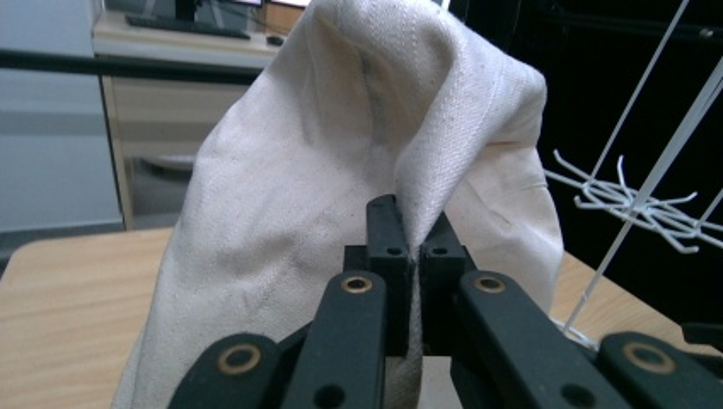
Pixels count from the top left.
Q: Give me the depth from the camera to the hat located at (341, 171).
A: 159 mm.
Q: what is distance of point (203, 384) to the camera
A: 52 mm.
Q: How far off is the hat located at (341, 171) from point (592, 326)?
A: 500 mm.
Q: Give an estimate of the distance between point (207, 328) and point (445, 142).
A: 92 mm.
